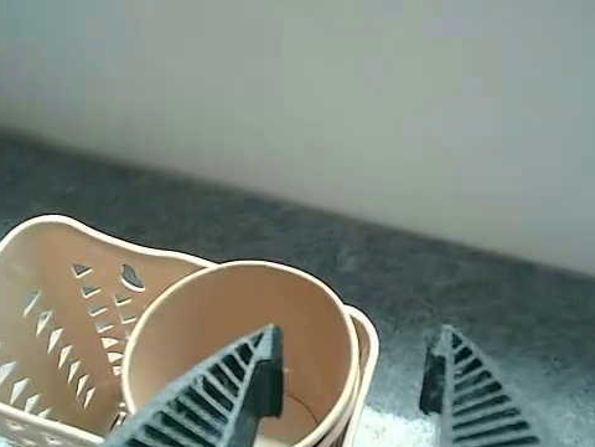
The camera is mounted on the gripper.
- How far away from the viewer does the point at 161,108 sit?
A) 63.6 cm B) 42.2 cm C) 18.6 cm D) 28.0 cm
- B)
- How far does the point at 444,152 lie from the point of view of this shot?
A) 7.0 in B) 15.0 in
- B)
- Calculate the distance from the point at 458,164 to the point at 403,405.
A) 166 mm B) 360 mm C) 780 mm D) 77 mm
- A)
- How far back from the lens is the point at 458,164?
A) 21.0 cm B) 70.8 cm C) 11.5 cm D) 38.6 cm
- D)
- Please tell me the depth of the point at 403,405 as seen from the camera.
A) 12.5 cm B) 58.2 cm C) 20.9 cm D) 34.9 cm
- D)
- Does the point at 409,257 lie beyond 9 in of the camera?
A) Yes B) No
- A)
